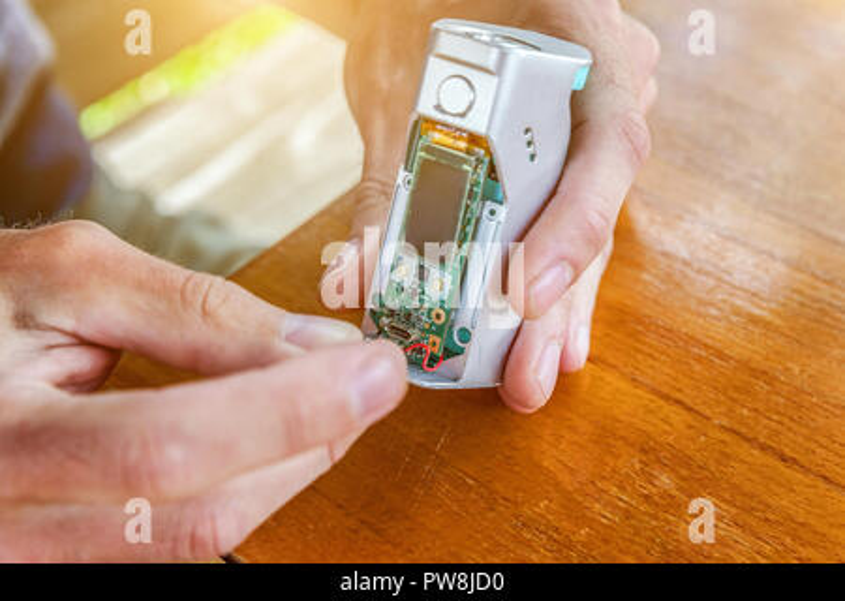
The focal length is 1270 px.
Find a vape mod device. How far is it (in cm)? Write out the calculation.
Position in the image: (470, 198)
Opposite edges: (421, 385), (515, 29)
Apparent size = sqrt((515 - 421)^2 + (385 - 29)^2) = 368 px
Physical size: about 8.3 cm
Depth = focal length * physical size / apparent size = 1270 * 8.3 / 368 = 28.6 cm
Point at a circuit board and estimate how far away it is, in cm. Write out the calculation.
Position in the image: (436, 243)
Opposite edges: (414, 363), (457, 130)
Apparent size = sqrt((457 - 414)^2 + (363 - 130)^2) = 237 px
Physical size: about 5.3 cm
Depth = focal length * physical size / apparent size = 1270 * 5.3 / 237 = 28.4 cm
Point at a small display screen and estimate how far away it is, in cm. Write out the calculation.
Position in the image: (436, 203)
Opposite edges: (421, 254), (445, 164)
Apparent size = sqrt((445 - 421)^2 + (254 - 164)^2) = 93 px
Physical size: about 2.1 cm
Depth = focal length * physical size / apparent size = 1270 * 2.1 / 93 = 28.7 cm
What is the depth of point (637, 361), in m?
0.32
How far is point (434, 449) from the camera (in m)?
0.29
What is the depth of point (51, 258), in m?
0.28
